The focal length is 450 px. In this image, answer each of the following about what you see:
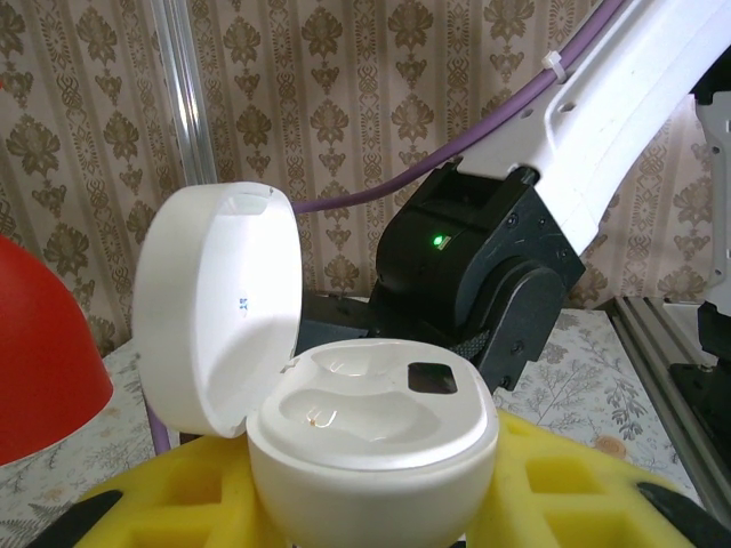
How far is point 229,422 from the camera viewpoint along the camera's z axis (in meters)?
0.066

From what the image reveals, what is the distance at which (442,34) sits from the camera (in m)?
0.655

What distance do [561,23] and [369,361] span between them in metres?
0.695

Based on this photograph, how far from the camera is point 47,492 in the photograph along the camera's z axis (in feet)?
1.333

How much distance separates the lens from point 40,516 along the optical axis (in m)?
0.382

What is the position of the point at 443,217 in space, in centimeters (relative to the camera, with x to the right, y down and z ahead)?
(3.3, -2.5, 19.5)

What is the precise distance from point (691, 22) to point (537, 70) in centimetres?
48.6

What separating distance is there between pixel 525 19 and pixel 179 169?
2.017 feet

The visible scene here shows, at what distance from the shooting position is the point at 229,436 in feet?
0.218

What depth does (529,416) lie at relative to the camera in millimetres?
469

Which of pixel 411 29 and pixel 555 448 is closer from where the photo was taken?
pixel 555 448

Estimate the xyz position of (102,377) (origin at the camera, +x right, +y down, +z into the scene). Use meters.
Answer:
(-0.151, 0.058, 0.250)

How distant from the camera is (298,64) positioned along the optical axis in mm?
723

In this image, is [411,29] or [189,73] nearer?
[411,29]

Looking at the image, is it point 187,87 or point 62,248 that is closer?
point 62,248

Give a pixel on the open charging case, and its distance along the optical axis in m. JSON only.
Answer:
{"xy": [371, 438], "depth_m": 0.061}

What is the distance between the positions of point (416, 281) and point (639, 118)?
0.129 metres

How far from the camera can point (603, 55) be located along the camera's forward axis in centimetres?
19.4
